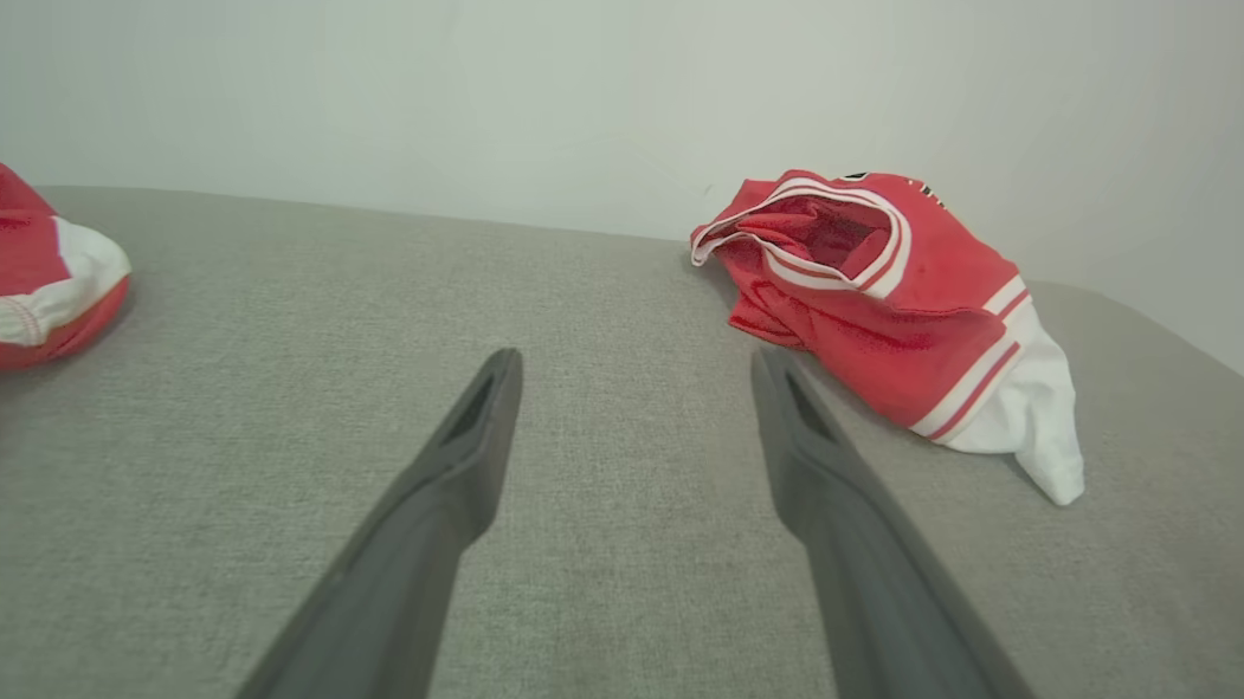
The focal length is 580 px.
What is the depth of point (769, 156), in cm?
62.9
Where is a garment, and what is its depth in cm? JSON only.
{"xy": [878, 291], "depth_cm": 28.0}
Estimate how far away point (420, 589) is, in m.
0.07
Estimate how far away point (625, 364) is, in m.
0.30
